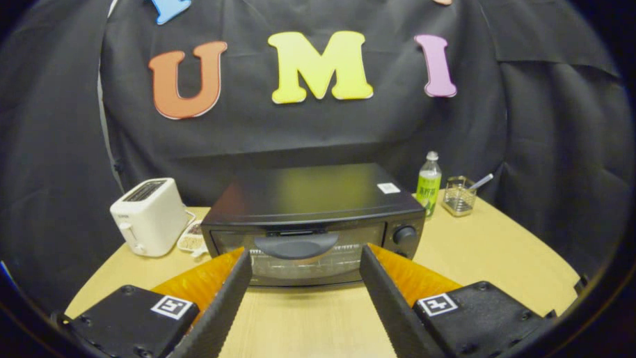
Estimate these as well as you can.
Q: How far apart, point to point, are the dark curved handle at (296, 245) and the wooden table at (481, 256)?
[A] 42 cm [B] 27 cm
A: [A]
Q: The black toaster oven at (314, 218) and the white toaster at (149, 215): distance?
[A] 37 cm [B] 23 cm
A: [A]
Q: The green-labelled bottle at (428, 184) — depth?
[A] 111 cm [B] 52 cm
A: [B]
